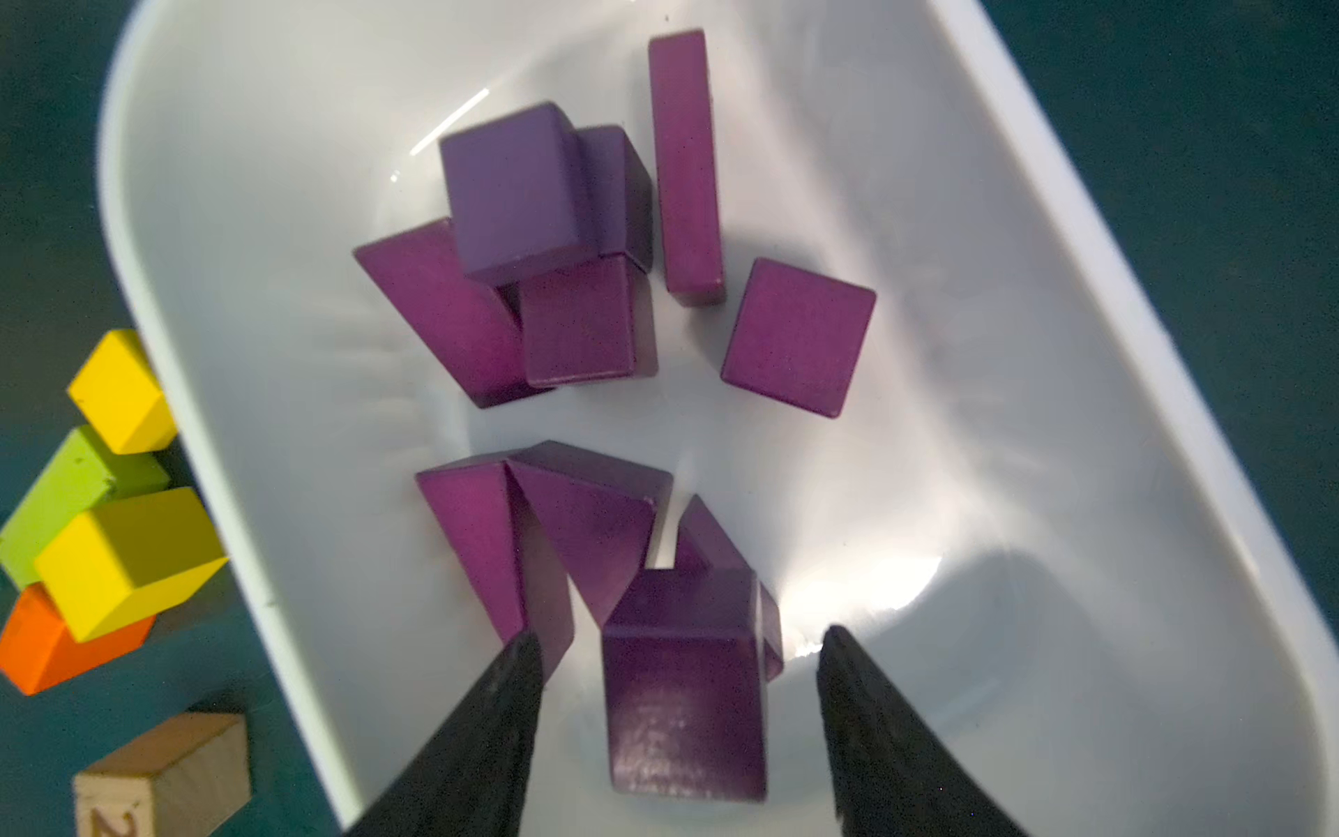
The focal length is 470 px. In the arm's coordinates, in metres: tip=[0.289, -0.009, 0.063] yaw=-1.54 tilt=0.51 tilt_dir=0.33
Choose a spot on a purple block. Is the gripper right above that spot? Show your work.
Purple block: pixel (683, 696)
Going straight down, the gripper lands at: (673, 661)
Error right in the image ≈ 0.003 m
Error up in the image ≈ -0.001 m
Image right, in the arm's axes = (cos(yaw), sin(yaw)) = (cos(-1.54), sin(-1.54)) = (0.031, -1.000)
Image up, in the arm's axes = (-sin(yaw), cos(yaw)) = (1.000, 0.031)
Move = error right × image right + error up × image up = 0.003 × (0.031, -1.000) + (-0.001) × (1.000, 0.031) = (-0.001, -0.003) m
New position = tip + move = (0.289, -0.009) + (-0.001, -0.003) = (0.288, -0.012) m
Length of the move = √((-0.001)² + (-0.003)²) = 0.003 m
Lined up (within 0.02 m)? 0.003 < 0.02, so yes
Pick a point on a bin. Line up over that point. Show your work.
Bin: pixel (1013, 363)
Going straight down, the gripper lands at: (673, 661)
Error right in the image ≈ 0.068 m
Error up in the image ≈ 0.057 m
Image right, in the arm's axes = (cos(yaw), sin(yaw)) = (cos(-1.54), sin(-1.54)) = (0.031, -1.000)
Image up, in the arm's axes = (-sin(yaw), cos(yaw)) = (1.000, 0.031)
Move = error right × image right + error up × image up = 0.068 × (0.031, -1.000) + 0.057 × (1.000, 0.031) = (0.059, -0.066) m
New position = tip + move = (0.289, -0.009) + (0.059, -0.066) = (0.348, -0.075) m
Length of the move = √(0.059² + (-0.066)²) = 0.089 m
Lined up before the move (within 0.02 m)? 0.089 ≥ 0.02, so no
